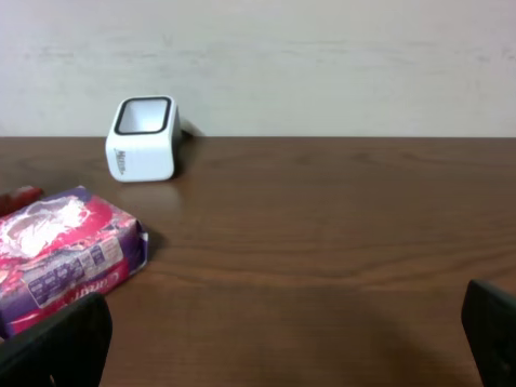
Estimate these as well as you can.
Operator: If a background remover erased everything farther away than the nearer of the snack at <61, 250> and the white scanner at <143, 139>, would the snack at <61, 250> be erased?
Robot: no
Operator: If the camera's near clipping plane were pushed steadily outward, which of the white scanner at <143, 139> or the snack at <61, 250> would get clipped first?
Robot: the snack
Operator: Swiping the white scanner at <143, 139> toward the gripper: right or left, from the camera's view?
Robot: right
Operator: As a diptych made by cutting this image in two, which panel shows the snack at <61, 250>, right or left?
Robot: left
